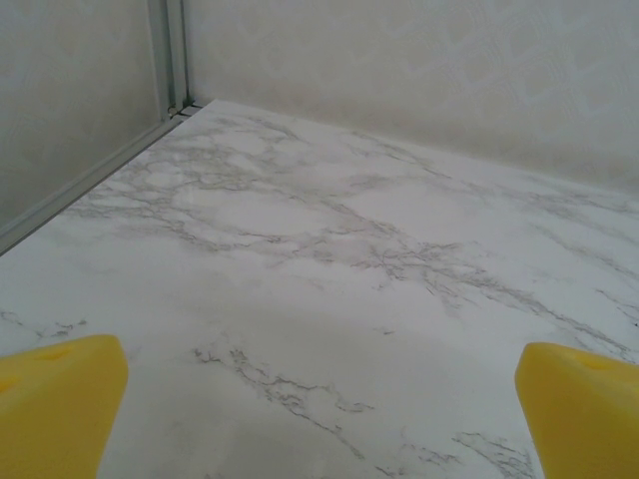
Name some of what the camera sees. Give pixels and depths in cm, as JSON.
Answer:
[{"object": "metal frame post", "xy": [170, 55], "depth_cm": 45.9}]

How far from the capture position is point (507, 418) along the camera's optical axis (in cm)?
20.3

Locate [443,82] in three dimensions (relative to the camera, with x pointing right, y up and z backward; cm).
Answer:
(13.9, 17.2, -42.9)

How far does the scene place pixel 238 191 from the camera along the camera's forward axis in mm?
329

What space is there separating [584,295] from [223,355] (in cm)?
26.0

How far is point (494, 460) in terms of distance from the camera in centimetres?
18.5

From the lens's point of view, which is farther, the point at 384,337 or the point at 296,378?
the point at 384,337

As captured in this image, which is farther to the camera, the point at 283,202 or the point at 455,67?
the point at 455,67

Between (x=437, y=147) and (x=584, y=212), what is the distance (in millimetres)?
171

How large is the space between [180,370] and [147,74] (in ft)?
1.210

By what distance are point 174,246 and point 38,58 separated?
19.0 centimetres

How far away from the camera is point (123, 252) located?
25.6 cm

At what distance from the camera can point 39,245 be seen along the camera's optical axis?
25.0cm

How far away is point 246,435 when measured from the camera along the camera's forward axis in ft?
0.585

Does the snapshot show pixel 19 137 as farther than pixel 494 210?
No

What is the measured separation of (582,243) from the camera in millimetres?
338

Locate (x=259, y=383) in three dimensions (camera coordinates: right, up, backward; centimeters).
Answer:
(-3.0, -7.4, -19.9)

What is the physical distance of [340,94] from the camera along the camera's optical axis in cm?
46.5
